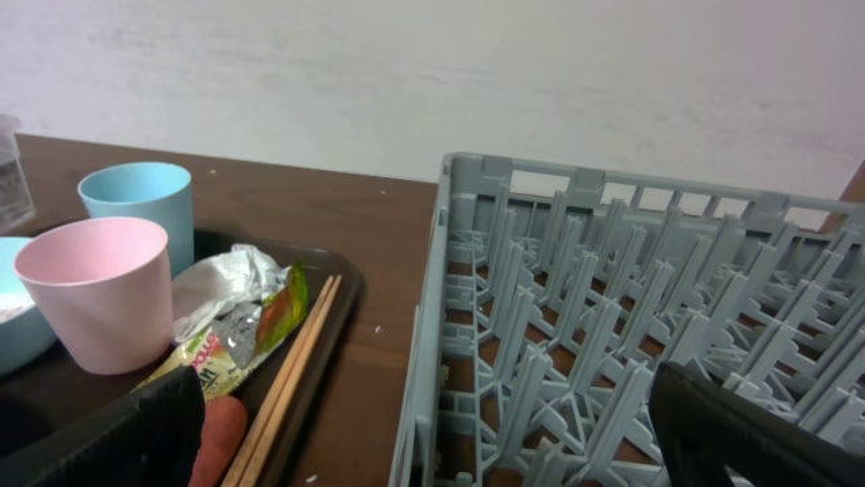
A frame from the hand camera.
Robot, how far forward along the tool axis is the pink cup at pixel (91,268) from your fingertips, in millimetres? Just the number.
183
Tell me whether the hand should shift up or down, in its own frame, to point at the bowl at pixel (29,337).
down
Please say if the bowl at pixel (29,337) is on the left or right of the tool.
left
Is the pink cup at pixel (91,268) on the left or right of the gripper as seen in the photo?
left
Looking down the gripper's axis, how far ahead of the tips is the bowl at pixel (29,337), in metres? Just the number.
0.153
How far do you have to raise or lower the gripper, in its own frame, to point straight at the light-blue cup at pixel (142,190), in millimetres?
down 39
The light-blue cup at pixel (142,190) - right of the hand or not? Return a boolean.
False
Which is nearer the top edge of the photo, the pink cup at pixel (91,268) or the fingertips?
The pink cup at pixel (91,268)
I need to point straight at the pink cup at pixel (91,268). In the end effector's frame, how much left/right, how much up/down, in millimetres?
left 226, down 65
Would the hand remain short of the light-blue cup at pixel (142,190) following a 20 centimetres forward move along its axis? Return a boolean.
True
